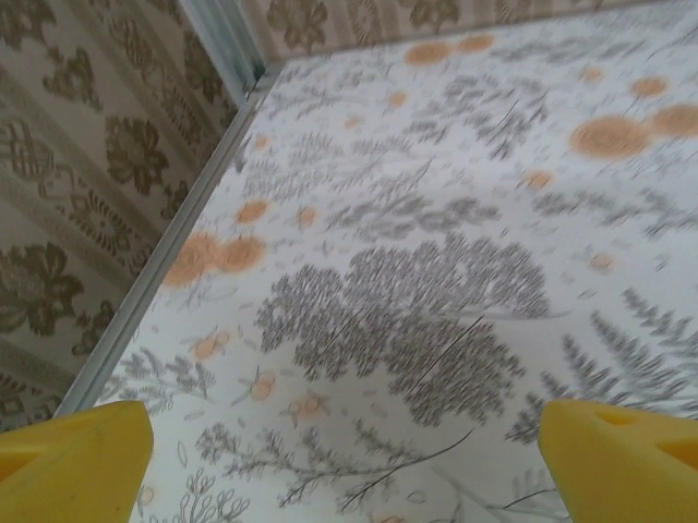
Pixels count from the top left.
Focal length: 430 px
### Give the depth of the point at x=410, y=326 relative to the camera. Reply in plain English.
It's 216 millimeters away.

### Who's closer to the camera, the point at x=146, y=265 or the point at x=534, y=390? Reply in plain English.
The point at x=534, y=390, it seems.

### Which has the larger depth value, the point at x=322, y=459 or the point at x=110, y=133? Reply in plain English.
The point at x=110, y=133 is further.

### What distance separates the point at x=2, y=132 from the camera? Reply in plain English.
That's 274 millimeters.

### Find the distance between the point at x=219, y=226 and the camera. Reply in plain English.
Roughly 306 millimeters from the viewpoint.

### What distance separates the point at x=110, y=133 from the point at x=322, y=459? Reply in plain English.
Somewhere around 311 millimeters.

